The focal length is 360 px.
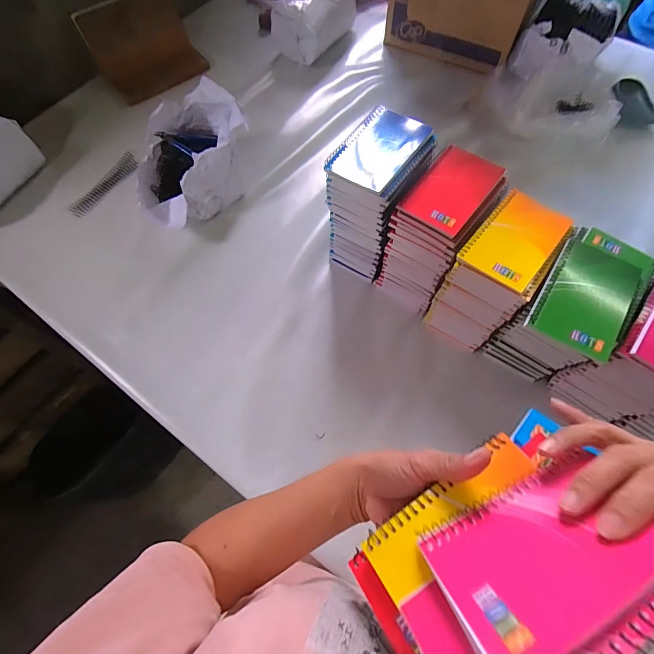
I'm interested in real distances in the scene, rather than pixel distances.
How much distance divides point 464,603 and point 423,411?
0.331 m

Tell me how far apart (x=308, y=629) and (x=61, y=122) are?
904 mm

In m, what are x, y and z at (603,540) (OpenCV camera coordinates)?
(0.145, 0.112, 0.188)

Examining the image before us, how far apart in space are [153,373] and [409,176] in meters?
0.462

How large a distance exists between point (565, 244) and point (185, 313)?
0.547 meters

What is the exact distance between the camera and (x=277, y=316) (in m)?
0.570

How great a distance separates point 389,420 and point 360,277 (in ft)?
0.777

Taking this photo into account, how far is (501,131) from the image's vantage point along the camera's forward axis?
721 millimetres

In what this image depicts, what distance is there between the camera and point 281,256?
2.032 ft

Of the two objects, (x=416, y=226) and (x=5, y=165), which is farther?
(x=5, y=165)

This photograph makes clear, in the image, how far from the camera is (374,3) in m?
0.882

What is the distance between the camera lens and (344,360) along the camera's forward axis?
55.1 cm

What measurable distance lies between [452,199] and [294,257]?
0.281m

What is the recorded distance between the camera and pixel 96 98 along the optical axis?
28.66 inches

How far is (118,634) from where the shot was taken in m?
0.203

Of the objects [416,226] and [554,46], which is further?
[554,46]

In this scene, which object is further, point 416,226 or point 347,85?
point 347,85

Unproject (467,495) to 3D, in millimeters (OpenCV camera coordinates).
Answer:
(97, 116, 247)

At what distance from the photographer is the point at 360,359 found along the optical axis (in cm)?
55.2

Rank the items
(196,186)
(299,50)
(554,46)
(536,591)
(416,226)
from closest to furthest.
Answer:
1. (536,591)
2. (416,226)
3. (196,186)
4. (554,46)
5. (299,50)

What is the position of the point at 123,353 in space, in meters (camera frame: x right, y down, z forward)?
(-0.318, 0.041, 0.560)

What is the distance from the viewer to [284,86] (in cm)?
77.7

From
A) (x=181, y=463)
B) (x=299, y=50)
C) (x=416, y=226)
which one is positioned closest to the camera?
(x=416, y=226)
